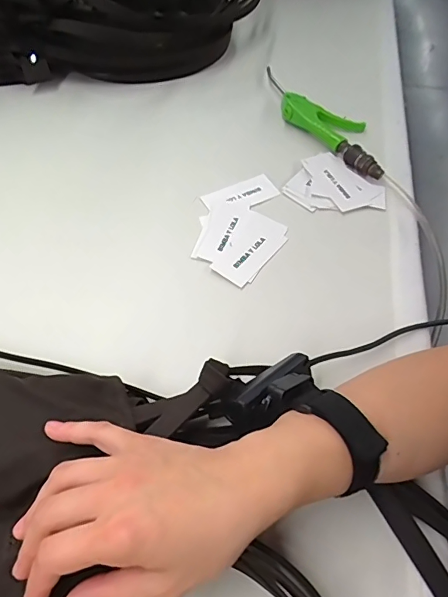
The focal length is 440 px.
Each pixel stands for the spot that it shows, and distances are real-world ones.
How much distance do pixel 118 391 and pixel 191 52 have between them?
57.8cm

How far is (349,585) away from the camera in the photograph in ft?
0.946

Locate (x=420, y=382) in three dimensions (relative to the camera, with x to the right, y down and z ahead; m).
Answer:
(0.131, 0.056, 0.297)

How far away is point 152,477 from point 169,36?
0.609 metres

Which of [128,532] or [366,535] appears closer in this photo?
[128,532]

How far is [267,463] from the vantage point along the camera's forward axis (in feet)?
0.816

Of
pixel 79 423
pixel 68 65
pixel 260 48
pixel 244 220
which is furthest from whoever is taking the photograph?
pixel 260 48

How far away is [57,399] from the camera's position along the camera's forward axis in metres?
0.304

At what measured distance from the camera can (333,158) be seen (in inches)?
21.59

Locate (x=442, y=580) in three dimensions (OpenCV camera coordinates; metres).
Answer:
(0.140, 0.181, 0.284)

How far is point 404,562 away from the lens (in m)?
0.289

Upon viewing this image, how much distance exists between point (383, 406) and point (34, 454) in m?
0.224

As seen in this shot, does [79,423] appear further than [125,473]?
Yes

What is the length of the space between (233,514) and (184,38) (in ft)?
2.116

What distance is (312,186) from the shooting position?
518 mm

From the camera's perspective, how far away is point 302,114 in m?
0.591

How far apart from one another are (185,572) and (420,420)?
0.163m

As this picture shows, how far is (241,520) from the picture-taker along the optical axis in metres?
0.237

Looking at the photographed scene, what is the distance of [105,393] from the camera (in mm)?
315

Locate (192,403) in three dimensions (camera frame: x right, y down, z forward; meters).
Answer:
(-0.023, 0.075, 0.319)

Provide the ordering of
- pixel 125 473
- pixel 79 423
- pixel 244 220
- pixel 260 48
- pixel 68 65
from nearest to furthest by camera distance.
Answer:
pixel 125 473 < pixel 79 423 < pixel 244 220 < pixel 68 65 < pixel 260 48

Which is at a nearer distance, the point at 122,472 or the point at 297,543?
the point at 122,472

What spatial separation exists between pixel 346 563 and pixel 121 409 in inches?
7.17
